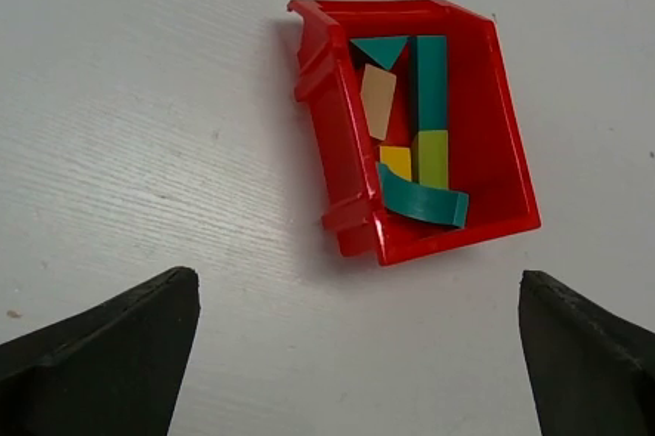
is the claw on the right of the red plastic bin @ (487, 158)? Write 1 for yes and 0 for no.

0

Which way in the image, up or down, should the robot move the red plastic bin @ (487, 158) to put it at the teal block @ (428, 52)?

up

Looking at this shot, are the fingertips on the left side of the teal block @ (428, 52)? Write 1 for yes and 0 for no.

1

